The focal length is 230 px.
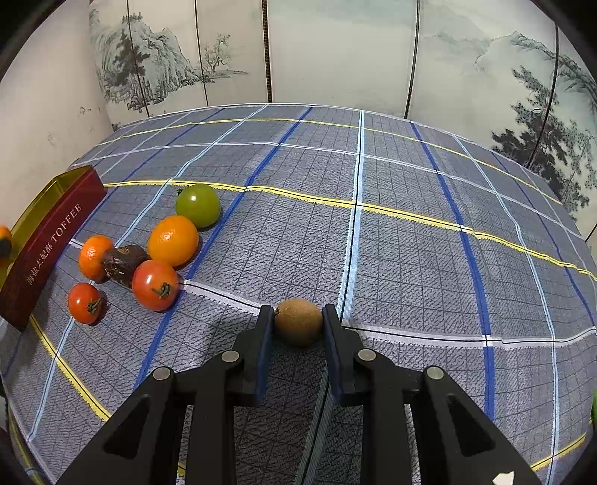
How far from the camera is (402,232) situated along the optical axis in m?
0.171

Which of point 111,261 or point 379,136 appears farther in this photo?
point 379,136

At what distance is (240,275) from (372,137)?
0.925 feet

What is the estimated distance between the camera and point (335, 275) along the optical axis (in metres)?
0.147

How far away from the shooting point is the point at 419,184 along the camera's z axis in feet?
0.709

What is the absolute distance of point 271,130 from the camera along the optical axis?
0.316 metres

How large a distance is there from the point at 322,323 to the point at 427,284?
83 mm

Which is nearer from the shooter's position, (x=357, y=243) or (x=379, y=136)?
(x=357, y=243)

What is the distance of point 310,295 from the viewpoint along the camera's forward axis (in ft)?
0.452

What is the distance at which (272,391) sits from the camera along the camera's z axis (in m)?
0.102

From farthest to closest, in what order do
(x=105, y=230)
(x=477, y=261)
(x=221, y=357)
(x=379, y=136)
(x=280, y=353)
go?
(x=379, y=136) → (x=105, y=230) → (x=477, y=261) → (x=280, y=353) → (x=221, y=357)

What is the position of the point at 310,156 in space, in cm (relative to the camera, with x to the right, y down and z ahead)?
(1.7, -11.4, 25.2)

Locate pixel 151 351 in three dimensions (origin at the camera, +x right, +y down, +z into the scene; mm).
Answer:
(-88, 60, 110)

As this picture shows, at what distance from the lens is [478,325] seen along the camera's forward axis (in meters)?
0.114

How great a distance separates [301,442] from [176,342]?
0.292ft

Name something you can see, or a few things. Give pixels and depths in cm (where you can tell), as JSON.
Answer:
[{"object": "tin", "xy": [51, 238]}, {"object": "small brown fruit", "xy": [298, 321], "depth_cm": 10.6}]

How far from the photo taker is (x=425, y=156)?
26.7 cm

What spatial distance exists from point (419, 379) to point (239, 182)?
0.216m
